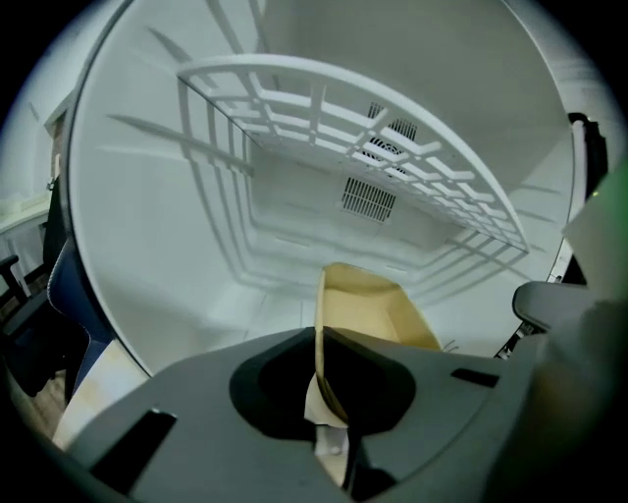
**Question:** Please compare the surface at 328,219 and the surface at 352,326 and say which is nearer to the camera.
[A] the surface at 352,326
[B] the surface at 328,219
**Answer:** [A] the surface at 352,326

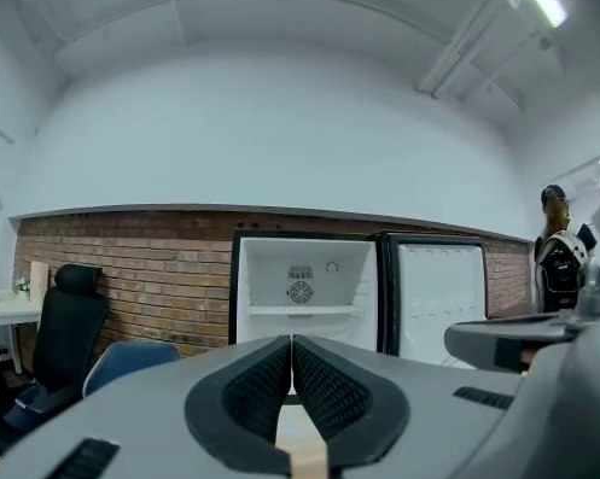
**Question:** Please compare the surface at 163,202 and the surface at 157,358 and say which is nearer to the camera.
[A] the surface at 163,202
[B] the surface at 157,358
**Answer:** [B] the surface at 157,358

